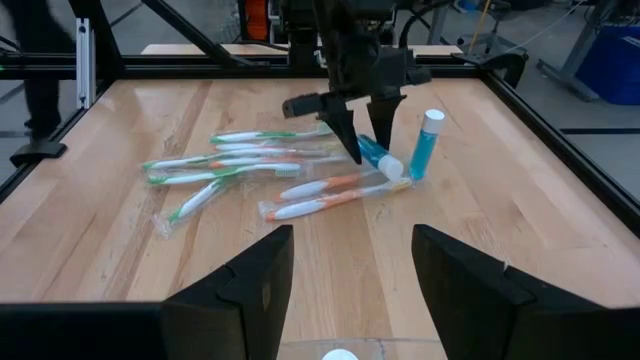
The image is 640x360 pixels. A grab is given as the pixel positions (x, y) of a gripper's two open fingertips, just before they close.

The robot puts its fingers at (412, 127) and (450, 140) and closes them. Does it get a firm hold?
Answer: Yes

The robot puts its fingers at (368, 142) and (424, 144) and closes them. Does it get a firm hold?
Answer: No

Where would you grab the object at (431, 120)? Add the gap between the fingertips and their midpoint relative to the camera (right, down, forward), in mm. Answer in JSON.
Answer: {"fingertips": [[410, 133], [446, 142]], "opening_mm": 43, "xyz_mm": [127, -52, 383]}

